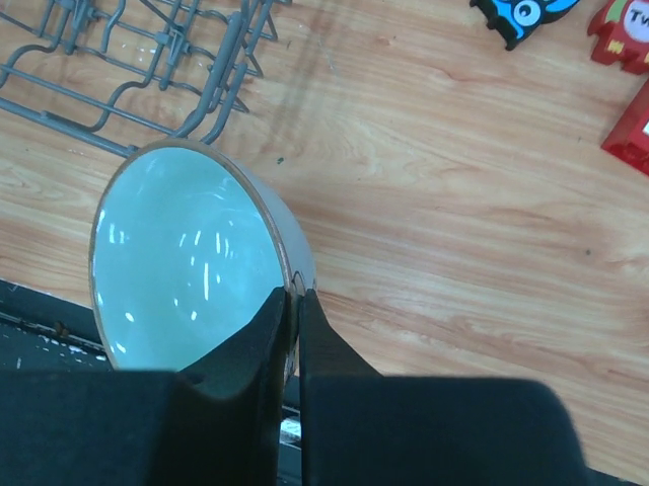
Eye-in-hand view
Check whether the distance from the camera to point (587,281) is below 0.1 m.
nope
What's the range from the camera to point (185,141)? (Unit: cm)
Somewhere near 16.1 cm.
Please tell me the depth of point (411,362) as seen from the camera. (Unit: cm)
Approximately 32.8 cm.
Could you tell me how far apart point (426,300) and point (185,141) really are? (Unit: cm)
Roughly 22.4 cm.
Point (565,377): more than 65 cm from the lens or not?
nope
